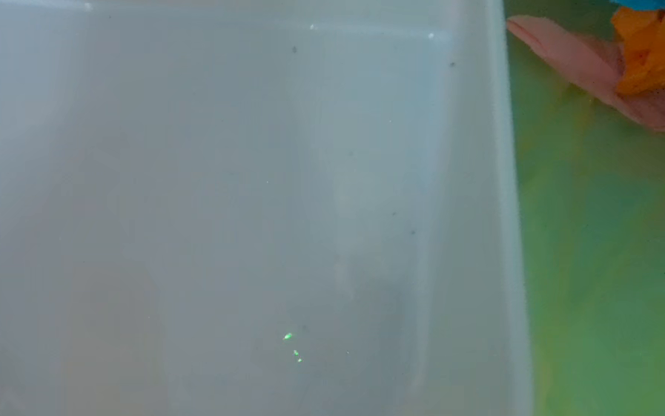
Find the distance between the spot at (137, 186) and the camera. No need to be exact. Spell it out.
ninety-seven millimetres
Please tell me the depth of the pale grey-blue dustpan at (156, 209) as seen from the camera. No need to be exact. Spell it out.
ninety-eight millimetres
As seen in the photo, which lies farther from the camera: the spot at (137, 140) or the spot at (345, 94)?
the spot at (345, 94)
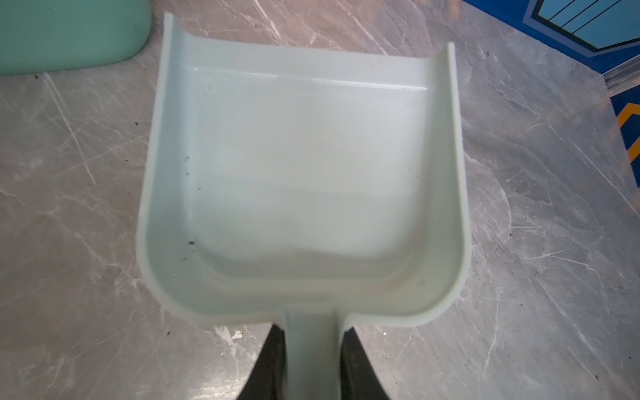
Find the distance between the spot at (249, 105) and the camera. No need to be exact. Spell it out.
one hundred twelve millimetres
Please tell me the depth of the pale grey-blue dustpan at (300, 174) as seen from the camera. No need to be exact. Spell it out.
one hundred eleven millimetres
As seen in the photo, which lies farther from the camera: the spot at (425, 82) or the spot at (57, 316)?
the spot at (57, 316)
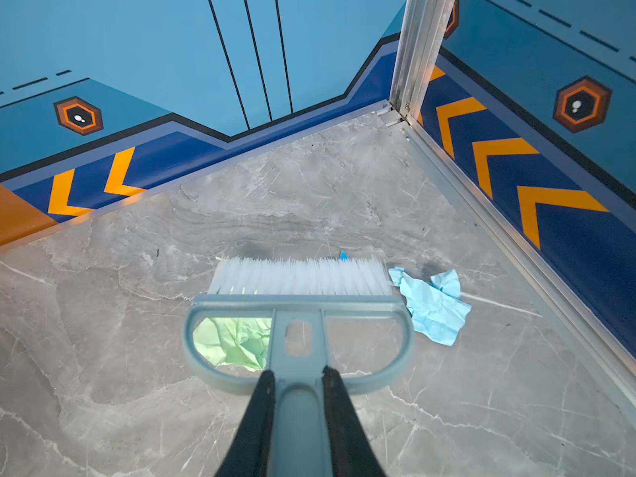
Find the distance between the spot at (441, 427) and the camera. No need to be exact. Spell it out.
two hundred forty-six millimetres
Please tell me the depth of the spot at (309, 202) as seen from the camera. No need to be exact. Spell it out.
three hundred fifty-eight millimetres
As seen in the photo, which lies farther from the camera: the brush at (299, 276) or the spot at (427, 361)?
the spot at (427, 361)
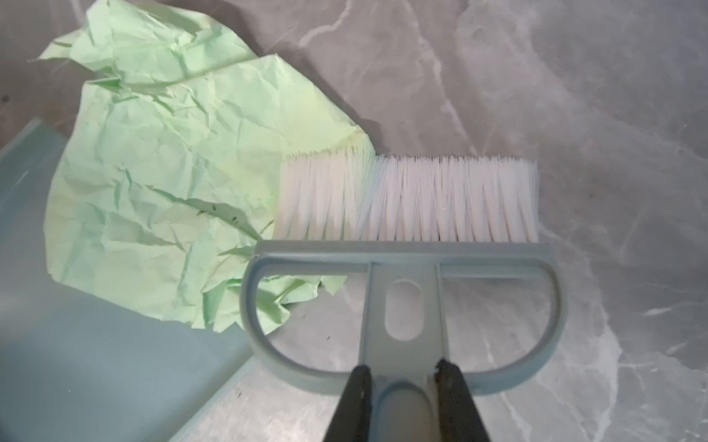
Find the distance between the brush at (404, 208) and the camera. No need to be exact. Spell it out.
one hundred forty-four millimetres
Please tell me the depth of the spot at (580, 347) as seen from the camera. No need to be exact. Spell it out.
one hundred forty-eight millimetres
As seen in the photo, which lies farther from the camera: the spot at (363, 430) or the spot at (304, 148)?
the spot at (304, 148)
